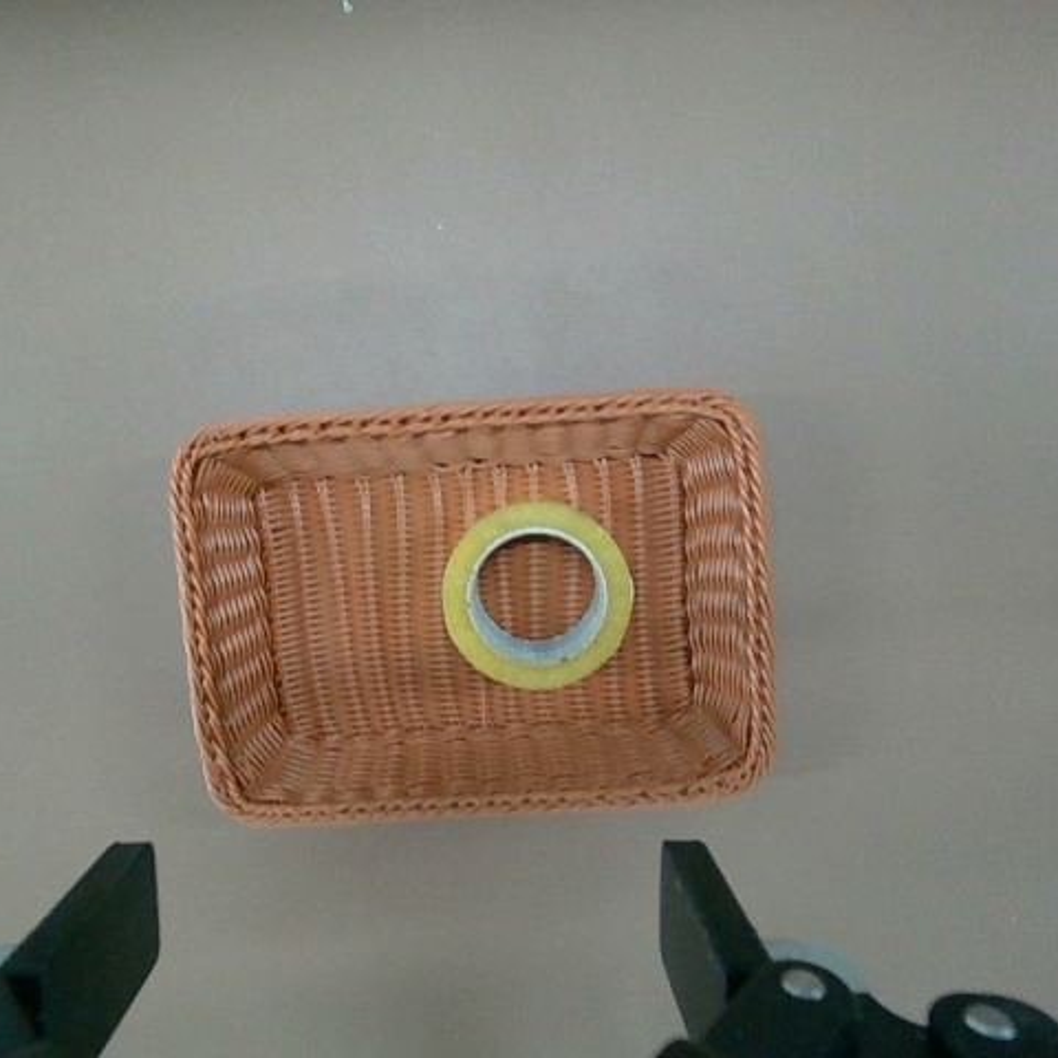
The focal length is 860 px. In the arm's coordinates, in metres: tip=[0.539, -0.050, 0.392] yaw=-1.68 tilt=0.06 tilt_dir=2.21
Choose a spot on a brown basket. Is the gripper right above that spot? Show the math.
Brown basket: at (318, 527)
Spot straight below the gripper: (473, 569)
Offset right in the picture ~ -0.101 m
Offset up in the picture ~ 0.021 m
Picture right, in the arm's axes = (cos(yaw), sin(yaw)) = (cos(-1.68), sin(-1.68)) = (-0.109, -0.994)
Picture up, in the arm's axes = (-sin(yaw), cos(yaw)) = (0.994, -0.109)
Move = offset right * picture right + offset up * picture up = -0.101 * (-0.109, -0.994) + 0.021 * (0.994, -0.109) = (0.032, 0.098) m
New position = tip + move = (0.539, -0.050) + (0.032, 0.098) = (0.571, 0.048) m
Length of the move = sqrt(0.032**2 + 0.098**2) = 0.103 m
Lined up (within 0.02 m)? 0.103 >= 0.02, so no
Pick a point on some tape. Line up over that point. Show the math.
Tape: at (510, 660)
Spot straight below the gripper: (473, 569)
Offset right in the picture ~ 0.021 m
Offset up in the picture ~ -0.053 m
Picture right, in the arm's axes = (cos(yaw), sin(yaw)) = (cos(-1.68), sin(-1.68)) = (-0.109, -0.994)
Picture up, in the arm's axes = (-sin(yaw), cos(yaw)) = (0.994, -0.109)
Move = offset right * picture right + offset up * picture up = 0.021 * (-0.109, -0.994) + (-0.053) * (0.994, -0.109) = (-0.055, -0.015) m
New position = tip + move = (0.539, -0.050) + (-0.055, -0.015) = (0.484, -0.065) m
Length of the move = sqrt((-0.055)**2 + (-0.015)**2) = 0.057 m
Lined up to begin with (within 0.02 m)? 0.057 >= 0.02, so no
